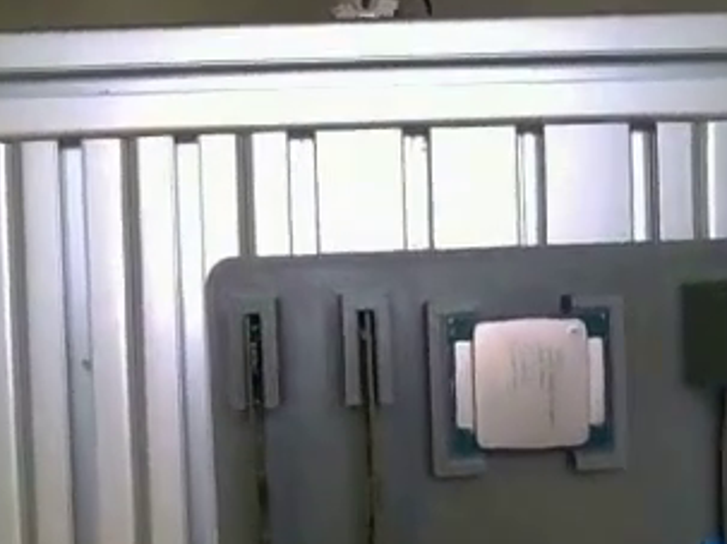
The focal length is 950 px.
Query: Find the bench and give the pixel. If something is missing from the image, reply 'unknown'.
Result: (29, 478)
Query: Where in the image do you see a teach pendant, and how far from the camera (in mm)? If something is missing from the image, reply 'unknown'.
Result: unknown
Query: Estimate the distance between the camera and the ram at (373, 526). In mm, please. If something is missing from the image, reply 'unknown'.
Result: 314 mm.
